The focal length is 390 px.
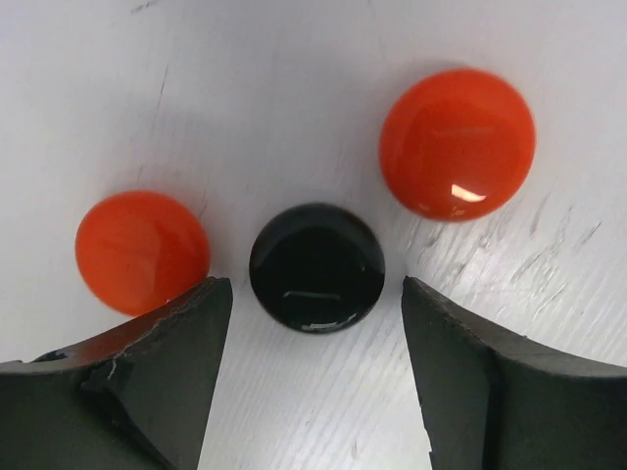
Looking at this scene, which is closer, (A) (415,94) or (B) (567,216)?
(A) (415,94)

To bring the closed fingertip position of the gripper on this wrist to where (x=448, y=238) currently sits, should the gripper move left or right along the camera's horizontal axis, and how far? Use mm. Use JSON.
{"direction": "right", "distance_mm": 51}

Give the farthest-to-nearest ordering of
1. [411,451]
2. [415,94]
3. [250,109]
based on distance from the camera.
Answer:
[411,451] → [250,109] → [415,94]

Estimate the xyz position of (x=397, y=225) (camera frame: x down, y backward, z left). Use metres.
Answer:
(-0.005, -0.145, -0.032)

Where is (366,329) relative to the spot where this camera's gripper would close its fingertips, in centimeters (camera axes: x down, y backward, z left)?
(1.9, -0.9, -2.2)

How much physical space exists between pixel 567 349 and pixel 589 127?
0.285 feet

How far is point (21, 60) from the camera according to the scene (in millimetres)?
138

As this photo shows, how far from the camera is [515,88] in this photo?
5.11 inches

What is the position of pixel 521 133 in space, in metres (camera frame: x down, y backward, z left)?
(-0.032, -0.117, -0.064)

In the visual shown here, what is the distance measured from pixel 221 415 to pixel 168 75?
0.475ft

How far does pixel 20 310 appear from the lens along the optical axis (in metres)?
0.167

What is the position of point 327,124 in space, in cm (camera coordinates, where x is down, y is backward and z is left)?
(-4.1, -13.7, -0.5)

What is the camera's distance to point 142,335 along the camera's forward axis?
88 millimetres

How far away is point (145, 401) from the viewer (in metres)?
0.079

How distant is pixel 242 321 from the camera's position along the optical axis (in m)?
0.161

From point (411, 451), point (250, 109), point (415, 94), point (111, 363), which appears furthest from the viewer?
point (411, 451)

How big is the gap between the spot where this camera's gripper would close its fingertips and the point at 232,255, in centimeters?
3.5

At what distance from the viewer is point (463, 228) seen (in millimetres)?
144

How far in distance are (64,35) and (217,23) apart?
0.182ft

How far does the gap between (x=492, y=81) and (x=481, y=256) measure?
0.209ft

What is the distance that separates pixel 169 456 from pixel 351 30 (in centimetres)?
13.7

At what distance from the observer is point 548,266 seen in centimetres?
14.6

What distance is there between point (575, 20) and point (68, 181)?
0.621 feet

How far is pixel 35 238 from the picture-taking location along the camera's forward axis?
0.157 metres

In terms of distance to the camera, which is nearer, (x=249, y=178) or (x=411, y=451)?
(x=249, y=178)

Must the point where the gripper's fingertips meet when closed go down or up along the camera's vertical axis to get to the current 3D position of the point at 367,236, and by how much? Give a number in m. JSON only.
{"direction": "up", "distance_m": 0.019}
